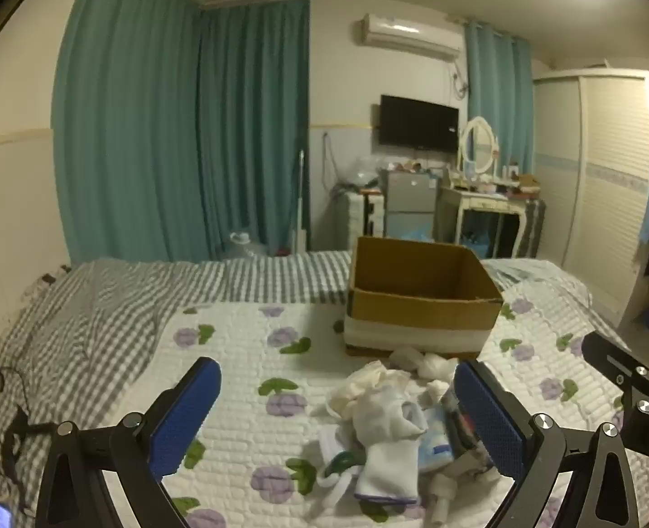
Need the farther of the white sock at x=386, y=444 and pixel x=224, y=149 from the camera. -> Pixel x=224, y=149
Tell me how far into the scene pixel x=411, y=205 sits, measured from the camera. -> 1.96 meters
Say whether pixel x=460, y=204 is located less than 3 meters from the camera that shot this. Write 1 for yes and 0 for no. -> 1
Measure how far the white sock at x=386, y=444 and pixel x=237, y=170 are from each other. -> 2.29 meters
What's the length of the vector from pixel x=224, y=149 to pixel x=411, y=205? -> 1.54 meters
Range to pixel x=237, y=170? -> 2.16 meters
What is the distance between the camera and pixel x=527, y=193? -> 1.93 meters
